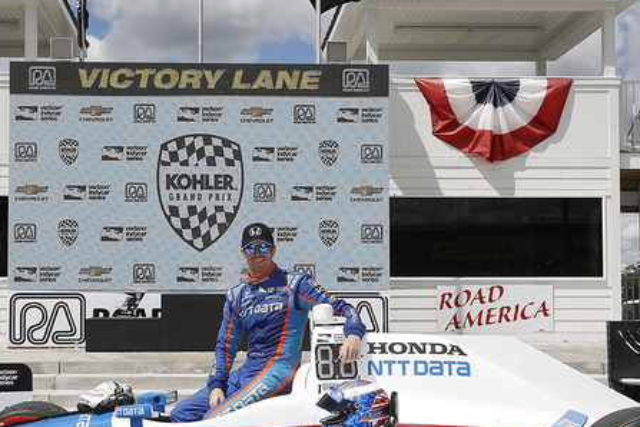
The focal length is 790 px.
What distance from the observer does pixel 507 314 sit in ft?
43.8

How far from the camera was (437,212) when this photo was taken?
13570 mm

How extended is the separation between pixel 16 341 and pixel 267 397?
27.7 feet

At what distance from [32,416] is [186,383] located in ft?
16.5

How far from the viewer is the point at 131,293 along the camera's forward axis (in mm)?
11302

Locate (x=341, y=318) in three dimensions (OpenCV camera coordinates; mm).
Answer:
(108, 536, 4004)

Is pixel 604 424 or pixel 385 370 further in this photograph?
pixel 385 370

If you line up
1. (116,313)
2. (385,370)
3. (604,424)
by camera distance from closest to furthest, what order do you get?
1. (604,424)
2. (385,370)
3. (116,313)

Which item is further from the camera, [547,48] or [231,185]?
[547,48]

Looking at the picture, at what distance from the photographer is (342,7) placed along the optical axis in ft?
49.0

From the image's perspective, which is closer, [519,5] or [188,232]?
[188,232]

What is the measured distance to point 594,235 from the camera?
13920 millimetres

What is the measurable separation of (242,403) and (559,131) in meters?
11.2

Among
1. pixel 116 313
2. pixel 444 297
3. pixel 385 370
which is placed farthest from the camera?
pixel 444 297

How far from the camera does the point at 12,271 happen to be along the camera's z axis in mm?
11147

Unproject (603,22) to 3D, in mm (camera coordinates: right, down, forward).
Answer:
(4918, -3304, 14506)

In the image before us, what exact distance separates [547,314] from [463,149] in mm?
3097

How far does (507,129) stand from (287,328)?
10.0m

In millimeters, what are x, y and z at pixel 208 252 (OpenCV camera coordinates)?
(-1648, 581, 11534)

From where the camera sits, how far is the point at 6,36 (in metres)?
15.9

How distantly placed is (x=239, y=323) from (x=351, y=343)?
946 millimetres

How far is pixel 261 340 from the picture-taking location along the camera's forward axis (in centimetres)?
441

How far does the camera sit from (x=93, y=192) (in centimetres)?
1143
